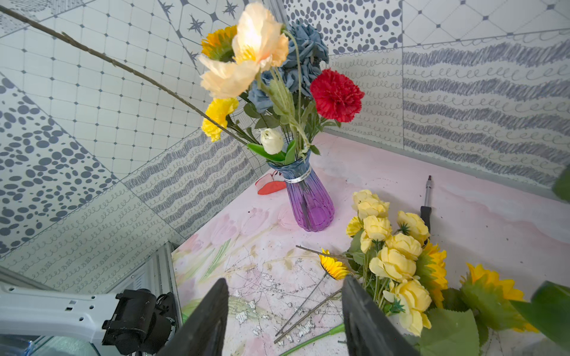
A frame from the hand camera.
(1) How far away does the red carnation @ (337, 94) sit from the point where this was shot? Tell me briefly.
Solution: It's 25 cm away.
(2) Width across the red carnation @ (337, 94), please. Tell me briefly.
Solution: 7 cm or so.
